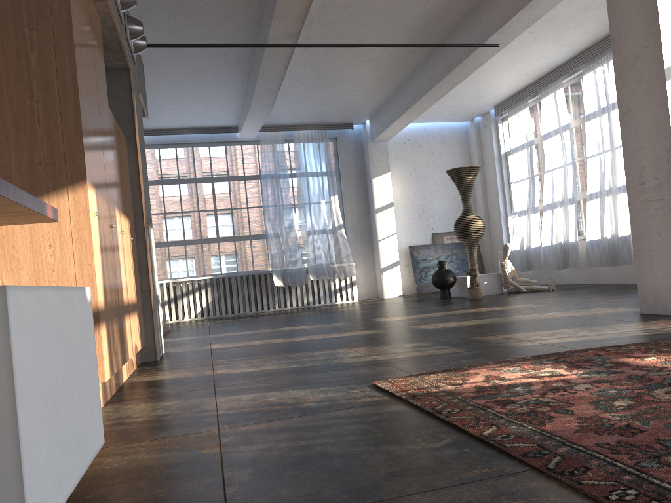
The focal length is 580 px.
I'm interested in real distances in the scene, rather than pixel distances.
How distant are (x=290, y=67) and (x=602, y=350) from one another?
7.27 meters

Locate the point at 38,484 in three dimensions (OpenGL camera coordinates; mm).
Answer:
(-703, -484, -1271)

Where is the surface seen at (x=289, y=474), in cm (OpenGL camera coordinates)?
(-22, -67, -183)

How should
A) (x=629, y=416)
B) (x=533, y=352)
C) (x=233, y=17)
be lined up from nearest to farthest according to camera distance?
(x=629, y=416) < (x=533, y=352) < (x=233, y=17)

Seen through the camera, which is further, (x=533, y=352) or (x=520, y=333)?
(x=520, y=333)

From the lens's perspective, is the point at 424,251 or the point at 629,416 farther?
the point at 424,251

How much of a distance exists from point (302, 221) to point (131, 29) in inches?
294

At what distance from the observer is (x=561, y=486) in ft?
4.99

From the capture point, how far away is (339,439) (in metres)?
2.17

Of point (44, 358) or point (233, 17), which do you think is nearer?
point (44, 358)

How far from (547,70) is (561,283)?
4029 millimetres

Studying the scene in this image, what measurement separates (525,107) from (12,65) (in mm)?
10368

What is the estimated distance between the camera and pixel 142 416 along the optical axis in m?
2.94

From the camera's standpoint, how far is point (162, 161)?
12.2 metres

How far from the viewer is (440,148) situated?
1383 centimetres

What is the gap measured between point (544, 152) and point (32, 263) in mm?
10022

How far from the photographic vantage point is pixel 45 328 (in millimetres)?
1438

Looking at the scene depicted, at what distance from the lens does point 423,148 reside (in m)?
13.7

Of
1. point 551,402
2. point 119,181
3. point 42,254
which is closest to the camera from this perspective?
point 551,402

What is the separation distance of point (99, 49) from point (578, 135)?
8.74 m

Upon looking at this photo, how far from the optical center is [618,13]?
513cm

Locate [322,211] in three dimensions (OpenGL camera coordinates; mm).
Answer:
(-820, 1143, -12672)

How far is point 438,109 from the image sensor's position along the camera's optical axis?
1251 cm
